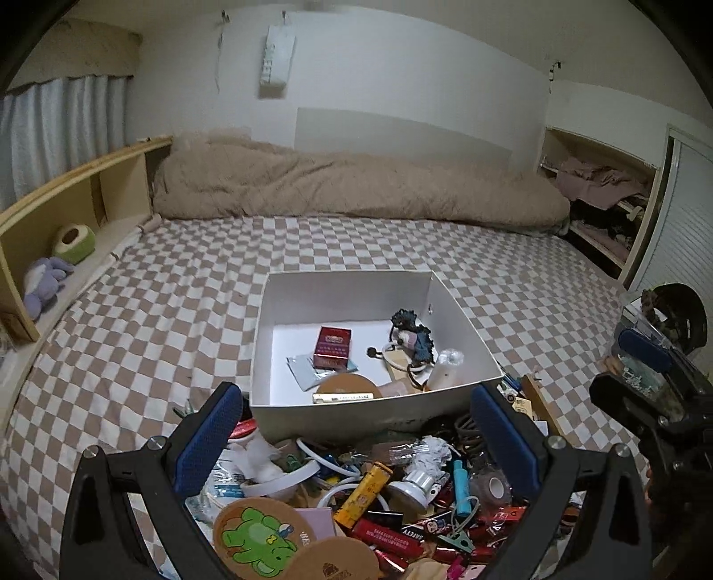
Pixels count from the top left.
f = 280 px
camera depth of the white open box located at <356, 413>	27.5cm
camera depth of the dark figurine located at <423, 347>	47.0cm
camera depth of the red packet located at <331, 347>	44.2cm
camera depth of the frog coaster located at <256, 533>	17.4cm
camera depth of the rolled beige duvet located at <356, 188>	96.1cm
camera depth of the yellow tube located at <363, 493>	23.1cm
